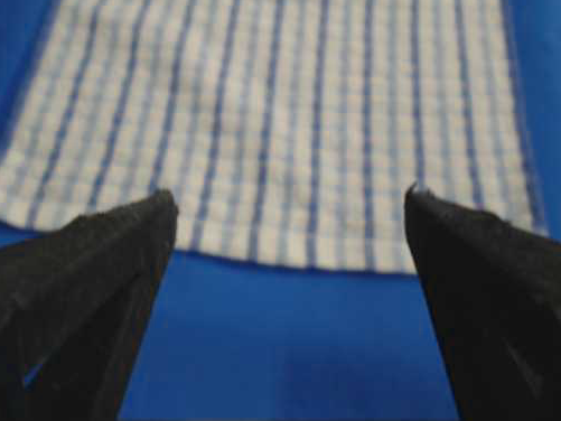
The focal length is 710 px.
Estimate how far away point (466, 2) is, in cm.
41.8
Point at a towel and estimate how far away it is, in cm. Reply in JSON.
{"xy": [277, 69], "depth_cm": 38.8}
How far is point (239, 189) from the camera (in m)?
0.35
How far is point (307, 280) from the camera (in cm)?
32.2
